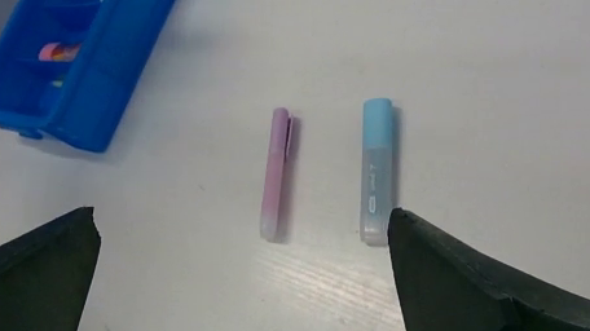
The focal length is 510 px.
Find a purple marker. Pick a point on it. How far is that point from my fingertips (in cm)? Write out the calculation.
Where the fingertips would meet: pixel (241, 221), depth ≈ 14.9 cm
Purple marker: pixel (280, 133), depth ≈ 44.4 cm
Ahead = object depth - fingertip depth = 44.4 - 14.9 = 29.5 cm
Right of the fingertips ≈ 2.2 cm
Down from the fingertips ≈ -3.9 cm
Straight-line distance = √(ahead² + right² + down²) = √(29.5² + 2.2² + (-3.9)²) = 29.8 cm
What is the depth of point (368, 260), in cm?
37.7
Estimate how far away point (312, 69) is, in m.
0.48
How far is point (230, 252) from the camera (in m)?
0.44
